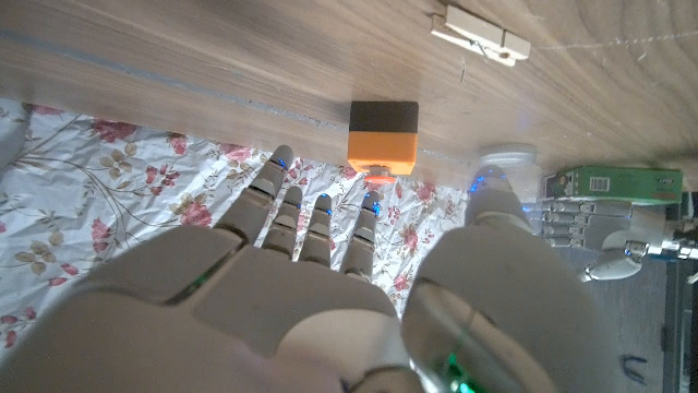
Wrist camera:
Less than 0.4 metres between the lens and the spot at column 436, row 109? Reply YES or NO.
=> YES
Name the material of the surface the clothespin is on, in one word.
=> Wood
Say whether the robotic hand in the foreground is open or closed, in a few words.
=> Open, with fingers extended.
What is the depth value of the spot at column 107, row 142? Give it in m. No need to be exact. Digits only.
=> 0.44
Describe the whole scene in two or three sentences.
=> A pale robotic hand with small blue lights on its fingertips reaches across a wooden surface and a white cloth printed with red flowers. An orange and black block, a wooden clothespin and a green box are in view. A second robotic hand is at the right, next to the green box.
